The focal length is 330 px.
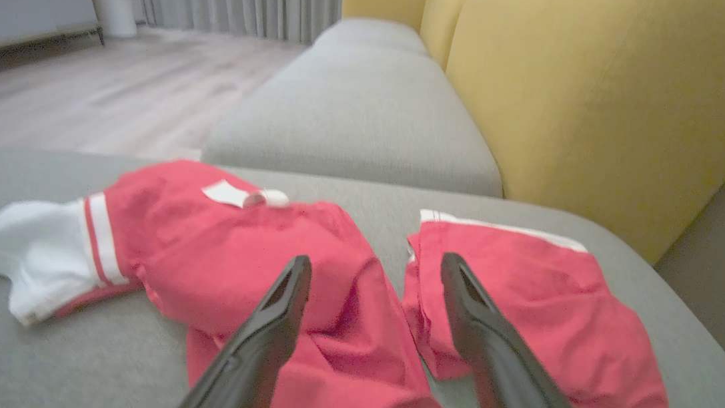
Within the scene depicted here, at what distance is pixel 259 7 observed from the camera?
322.5cm

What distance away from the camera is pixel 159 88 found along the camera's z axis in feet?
5.898

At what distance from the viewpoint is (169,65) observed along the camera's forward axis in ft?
7.200

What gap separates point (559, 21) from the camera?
0.557 meters

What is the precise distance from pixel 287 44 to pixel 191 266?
342.1 centimetres

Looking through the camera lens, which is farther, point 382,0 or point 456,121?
point 382,0

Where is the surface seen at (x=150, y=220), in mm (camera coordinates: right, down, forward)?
(-150, 12, 234)

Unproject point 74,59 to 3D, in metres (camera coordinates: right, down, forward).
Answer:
(-1.809, -0.905, 2.130)

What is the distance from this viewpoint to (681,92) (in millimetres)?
425

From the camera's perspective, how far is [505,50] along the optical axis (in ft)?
2.532

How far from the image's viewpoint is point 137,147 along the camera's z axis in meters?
1.232

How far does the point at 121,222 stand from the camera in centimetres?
22.9

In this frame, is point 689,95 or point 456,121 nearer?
point 689,95

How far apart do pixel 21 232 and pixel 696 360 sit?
53.0 centimetres

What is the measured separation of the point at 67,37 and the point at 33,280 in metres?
3.365

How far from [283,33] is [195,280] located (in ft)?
11.924

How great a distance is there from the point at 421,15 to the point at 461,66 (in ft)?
4.790

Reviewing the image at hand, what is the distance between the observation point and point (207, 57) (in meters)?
2.491

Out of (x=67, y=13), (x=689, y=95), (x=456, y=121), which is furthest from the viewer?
(x=67, y=13)

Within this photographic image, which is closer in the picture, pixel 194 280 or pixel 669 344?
pixel 194 280

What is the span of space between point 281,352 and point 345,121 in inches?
23.30

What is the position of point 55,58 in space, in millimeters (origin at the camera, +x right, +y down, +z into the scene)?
(-1931, -917, 2123)

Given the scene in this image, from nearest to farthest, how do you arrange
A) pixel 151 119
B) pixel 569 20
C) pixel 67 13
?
pixel 569 20, pixel 151 119, pixel 67 13
